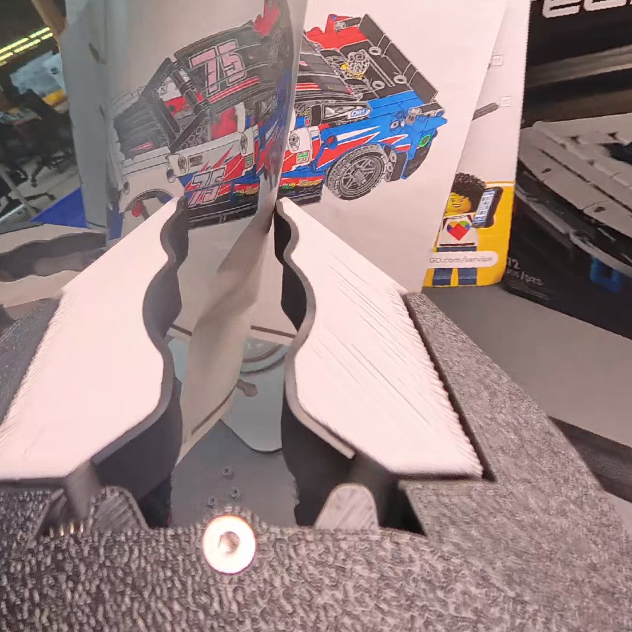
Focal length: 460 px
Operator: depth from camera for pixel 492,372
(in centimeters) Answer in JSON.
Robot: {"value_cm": 8.7}
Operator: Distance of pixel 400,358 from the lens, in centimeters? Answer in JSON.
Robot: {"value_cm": 8.6}
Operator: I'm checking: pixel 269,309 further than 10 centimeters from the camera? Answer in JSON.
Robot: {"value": true}
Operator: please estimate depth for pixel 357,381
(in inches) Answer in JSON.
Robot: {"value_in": 3.2}
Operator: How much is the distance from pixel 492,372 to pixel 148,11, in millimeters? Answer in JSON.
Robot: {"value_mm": 244}
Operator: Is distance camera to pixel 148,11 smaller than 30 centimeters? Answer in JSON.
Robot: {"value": true}
